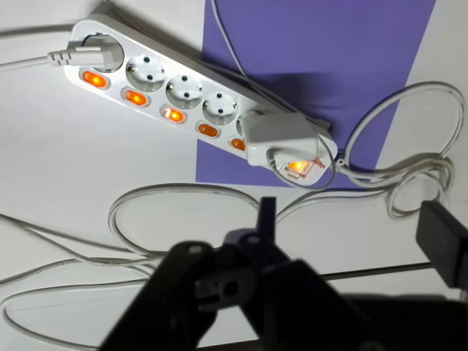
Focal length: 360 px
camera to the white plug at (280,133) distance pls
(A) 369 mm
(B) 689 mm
A
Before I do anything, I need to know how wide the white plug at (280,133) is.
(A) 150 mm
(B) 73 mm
B
